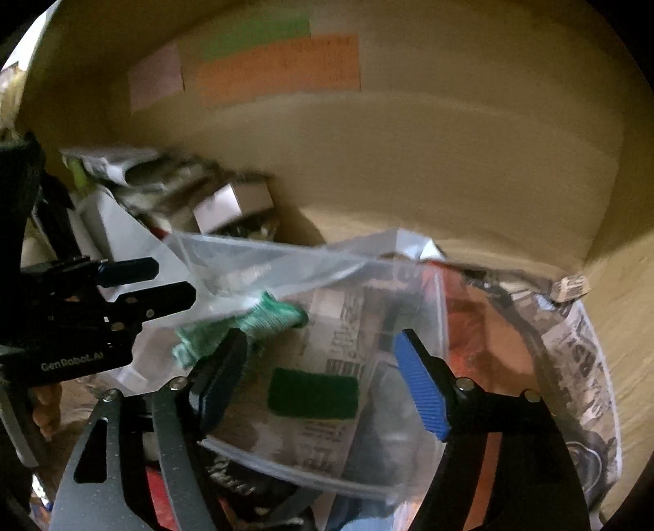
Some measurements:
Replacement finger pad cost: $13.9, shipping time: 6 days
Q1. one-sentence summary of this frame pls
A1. A black robot gripper reaches into a cardboard container holding a clear plastic tub with a green block and a crumpled green cloth, surrounded by newspaper and other clutter.

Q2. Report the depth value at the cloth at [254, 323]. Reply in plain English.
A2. Somewhere near 20.3 cm.

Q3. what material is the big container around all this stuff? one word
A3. Cardboard

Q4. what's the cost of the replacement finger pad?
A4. $13.9

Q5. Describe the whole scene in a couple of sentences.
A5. The view looks into a brown cardboard container with pink, green and orange paper notes stuck on its inner wall. A clear plastic tub holding a dark green block and a crumpled green cloth sits among printed newspaper and mixed clutter. Black gripper parts, one with a blue ribbed pad, are in the foreground.

